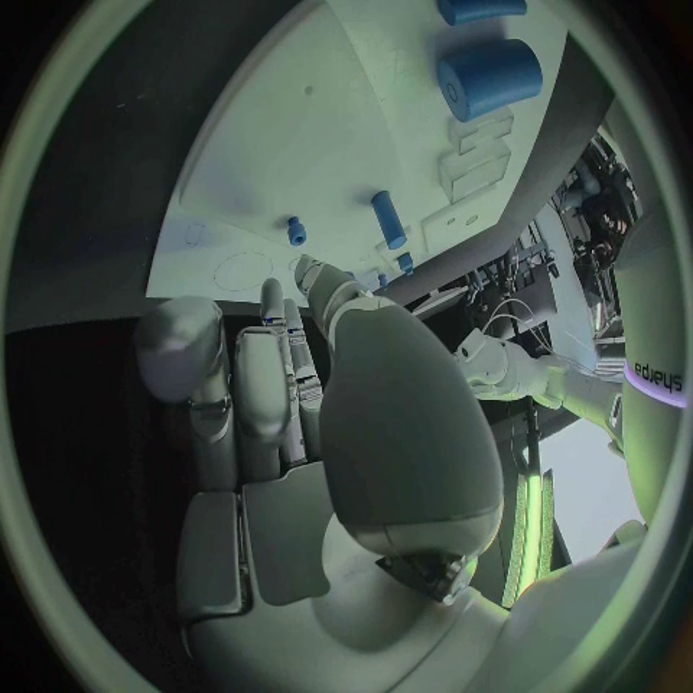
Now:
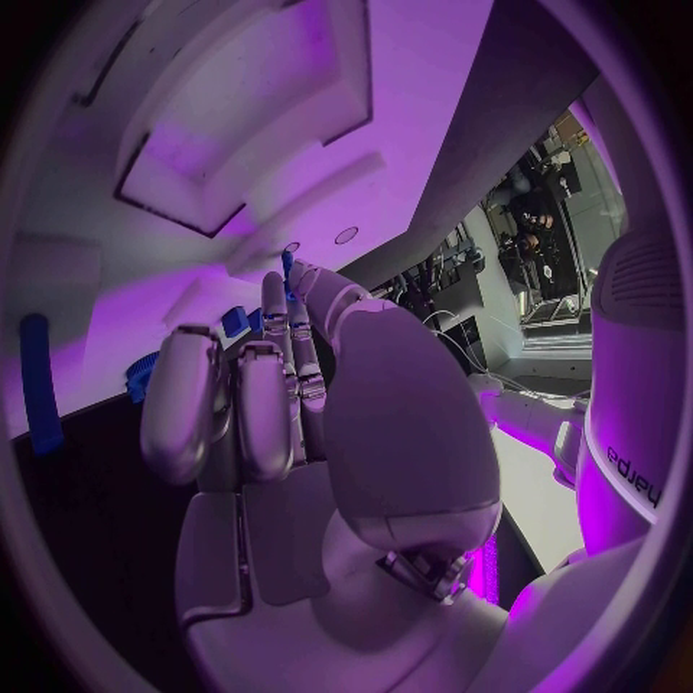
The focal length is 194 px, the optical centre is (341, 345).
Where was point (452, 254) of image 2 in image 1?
[527, 256]
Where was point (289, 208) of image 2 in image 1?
[458, 202]
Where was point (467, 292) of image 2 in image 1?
[540, 295]
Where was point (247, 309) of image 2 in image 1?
[408, 257]
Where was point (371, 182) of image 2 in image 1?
[489, 195]
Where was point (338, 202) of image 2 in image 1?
[476, 203]
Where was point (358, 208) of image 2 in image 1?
[480, 206]
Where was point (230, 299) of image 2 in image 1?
[410, 244]
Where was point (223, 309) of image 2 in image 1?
[402, 250]
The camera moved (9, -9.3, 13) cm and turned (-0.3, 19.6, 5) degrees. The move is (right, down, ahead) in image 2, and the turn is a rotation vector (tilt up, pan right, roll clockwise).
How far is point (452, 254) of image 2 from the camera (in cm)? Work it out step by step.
Match in image 1: (527, 256)
Lens distortion: too large to triangulate
Depth ≈ 127.0 cm
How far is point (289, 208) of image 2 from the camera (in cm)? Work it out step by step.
Match in image 1: (458, 202)
Lens distortion: too large to triangulate
Depth ≈ 9.5 cm
